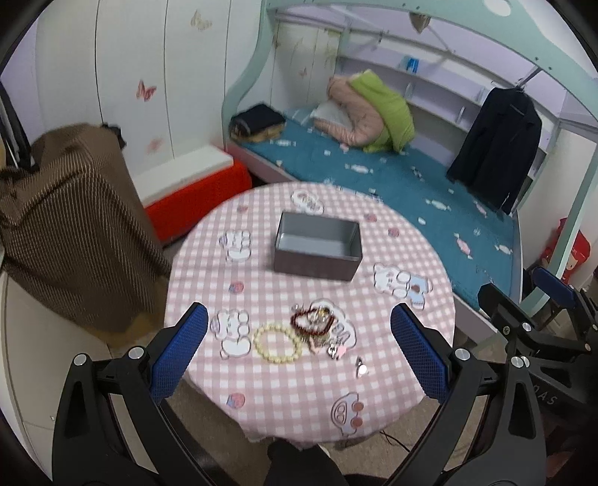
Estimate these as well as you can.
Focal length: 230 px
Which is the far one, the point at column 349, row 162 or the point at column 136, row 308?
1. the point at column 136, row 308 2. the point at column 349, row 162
2. the point at column 349, row 162
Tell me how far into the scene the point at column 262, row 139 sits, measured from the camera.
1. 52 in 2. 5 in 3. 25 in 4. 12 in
1. 52 in
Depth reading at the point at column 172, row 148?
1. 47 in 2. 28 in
1. 47 in
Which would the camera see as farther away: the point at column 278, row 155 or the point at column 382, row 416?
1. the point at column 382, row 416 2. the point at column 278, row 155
2. the point at column 278, row 155
